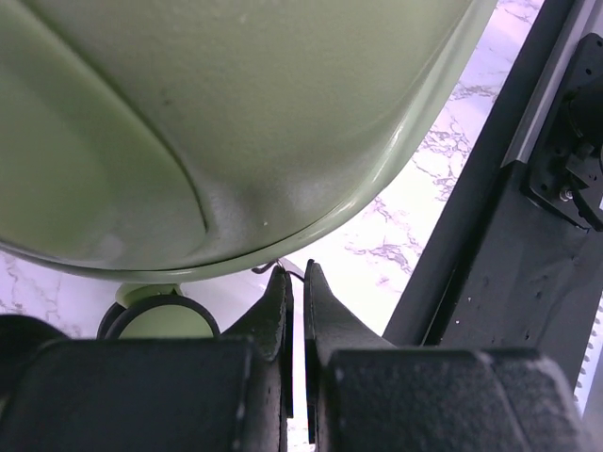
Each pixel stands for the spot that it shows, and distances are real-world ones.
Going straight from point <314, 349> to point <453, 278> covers 0.238 m.
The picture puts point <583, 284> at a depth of 0.298 m.
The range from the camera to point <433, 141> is 0.298 m.
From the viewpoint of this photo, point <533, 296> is 0.285 m away.
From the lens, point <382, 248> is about 0.267 m away.
